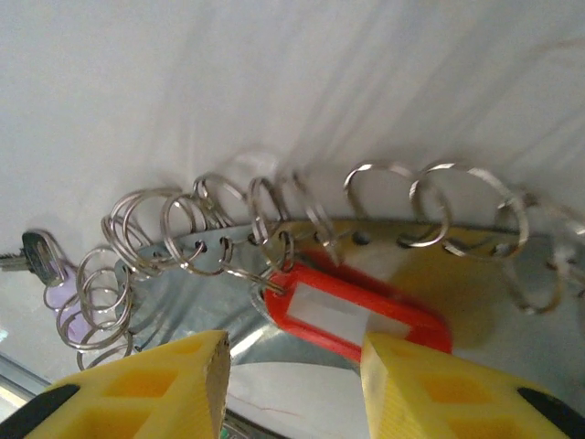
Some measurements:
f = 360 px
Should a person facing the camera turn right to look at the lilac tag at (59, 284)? yes
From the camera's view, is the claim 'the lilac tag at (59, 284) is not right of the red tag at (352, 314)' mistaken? no
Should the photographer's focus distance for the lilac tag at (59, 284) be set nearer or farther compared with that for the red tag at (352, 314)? farther
